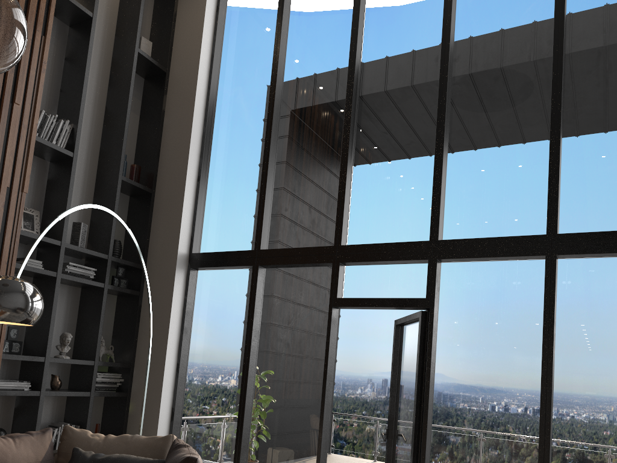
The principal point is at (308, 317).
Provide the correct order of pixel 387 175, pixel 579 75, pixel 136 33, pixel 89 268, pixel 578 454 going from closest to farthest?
pixel 578 454 < pixel 579 75 < pixel 387 175 < pixel 89 268 < pixel 136 33

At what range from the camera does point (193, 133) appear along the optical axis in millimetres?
5489

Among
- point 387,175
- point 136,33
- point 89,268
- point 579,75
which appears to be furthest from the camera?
point 136,33

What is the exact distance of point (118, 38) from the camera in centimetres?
548

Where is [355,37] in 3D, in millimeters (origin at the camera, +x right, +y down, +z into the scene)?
(433, -2563, 4824)

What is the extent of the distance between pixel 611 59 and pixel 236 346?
3.84 m

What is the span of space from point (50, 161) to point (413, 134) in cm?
332

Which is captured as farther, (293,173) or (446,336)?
(293,173)

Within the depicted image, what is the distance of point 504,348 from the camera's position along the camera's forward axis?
3.93 meters

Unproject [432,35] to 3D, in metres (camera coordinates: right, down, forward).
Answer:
(1.08, -2.44, 4.56)

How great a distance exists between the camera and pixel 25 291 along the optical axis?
2406mm

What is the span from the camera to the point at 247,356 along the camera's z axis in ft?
16.2

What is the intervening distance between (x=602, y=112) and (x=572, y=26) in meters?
0.76

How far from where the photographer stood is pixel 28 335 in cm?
470

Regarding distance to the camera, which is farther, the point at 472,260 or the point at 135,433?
the point at 135,433

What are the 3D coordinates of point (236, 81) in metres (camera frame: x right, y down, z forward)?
(-0.77, -2.52, 5.62)

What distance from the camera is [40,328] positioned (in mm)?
4636

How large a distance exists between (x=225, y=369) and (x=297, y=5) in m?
3.75

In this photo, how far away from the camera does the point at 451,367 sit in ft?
13.4

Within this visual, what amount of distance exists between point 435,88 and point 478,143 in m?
0.67

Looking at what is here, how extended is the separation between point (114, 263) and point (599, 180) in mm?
4306

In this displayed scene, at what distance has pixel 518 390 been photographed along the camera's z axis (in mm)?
3837

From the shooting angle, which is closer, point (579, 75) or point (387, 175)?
point (579, 75)
